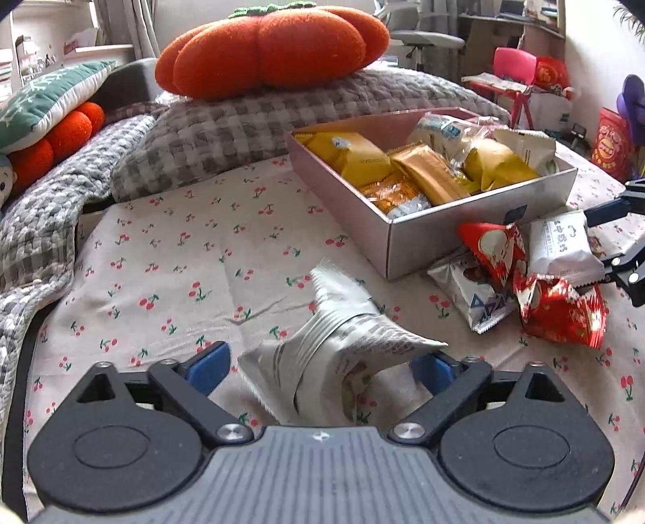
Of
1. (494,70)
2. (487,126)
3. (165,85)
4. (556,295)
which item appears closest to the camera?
(556,295)

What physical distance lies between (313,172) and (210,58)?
21.3cm

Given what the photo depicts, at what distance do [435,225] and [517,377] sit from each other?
0.112 meters

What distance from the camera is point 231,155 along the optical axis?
1.063 ft

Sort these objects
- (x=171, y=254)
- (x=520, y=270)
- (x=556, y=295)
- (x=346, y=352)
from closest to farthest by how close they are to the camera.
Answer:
(x=346, y=352)
(x=556, y=295)
(x=520, y=270)
(x=171, y=254)

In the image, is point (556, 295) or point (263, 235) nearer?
point (556, 295)

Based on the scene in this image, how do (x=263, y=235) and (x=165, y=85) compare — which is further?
(x=165, y=85)

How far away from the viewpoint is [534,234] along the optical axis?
0.620 ft

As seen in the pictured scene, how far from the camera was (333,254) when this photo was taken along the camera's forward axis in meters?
0.216

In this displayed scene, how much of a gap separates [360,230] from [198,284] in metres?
0.123

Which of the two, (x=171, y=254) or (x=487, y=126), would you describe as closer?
(x=171, y=254)

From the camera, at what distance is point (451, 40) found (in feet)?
3.966

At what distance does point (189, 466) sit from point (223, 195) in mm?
289

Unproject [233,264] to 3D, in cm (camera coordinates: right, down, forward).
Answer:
(-6.5, -0.7, 22.0)

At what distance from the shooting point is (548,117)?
113.0cm

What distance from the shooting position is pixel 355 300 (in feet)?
0.430

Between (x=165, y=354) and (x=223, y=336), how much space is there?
1.62 inches

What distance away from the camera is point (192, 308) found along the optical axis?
0.193 meters

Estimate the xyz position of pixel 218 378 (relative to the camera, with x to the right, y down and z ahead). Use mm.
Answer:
(-44, 46, 121)

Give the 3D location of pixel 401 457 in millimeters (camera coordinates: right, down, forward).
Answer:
(17, 37, 51)

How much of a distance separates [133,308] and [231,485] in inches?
7.84

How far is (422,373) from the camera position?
0.117 m

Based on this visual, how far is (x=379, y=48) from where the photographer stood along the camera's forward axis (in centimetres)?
34.1
